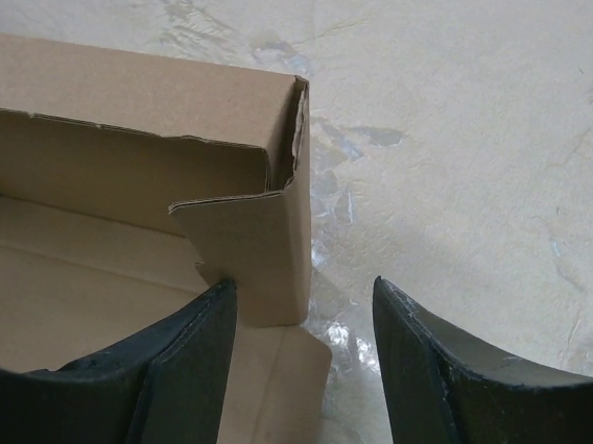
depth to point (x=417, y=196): 0.235 meters
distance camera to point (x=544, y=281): 0.211 meters
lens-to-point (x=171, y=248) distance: 0.230 meters
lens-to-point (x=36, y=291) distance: 0.225 meters
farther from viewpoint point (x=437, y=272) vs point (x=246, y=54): point (x=246, y=54)
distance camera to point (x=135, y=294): 0.221 meters
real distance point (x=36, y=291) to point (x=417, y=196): 0.219 meters
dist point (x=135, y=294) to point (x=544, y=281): 0.218 meters
